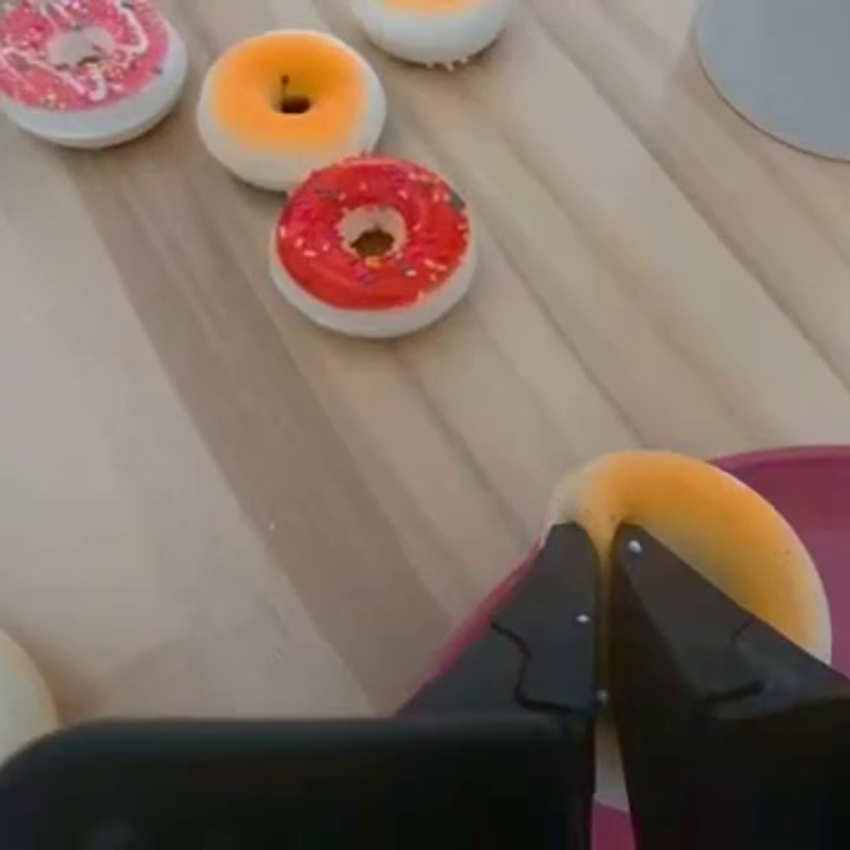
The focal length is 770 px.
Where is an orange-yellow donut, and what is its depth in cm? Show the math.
Location: (289, 102)
Edge pixels: (207, 143), (366, 66)
Span in pixels = √((366 - 207)² + (143 - 66)²) = 177 px
Actual span ≈ 4.6 cm
Distance from the camera = focal length × actual span / span in pixels = 770 × 4.6 / 177 = 20.0 cm
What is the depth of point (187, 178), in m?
0.207
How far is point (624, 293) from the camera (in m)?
0.201
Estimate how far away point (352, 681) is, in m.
0.159
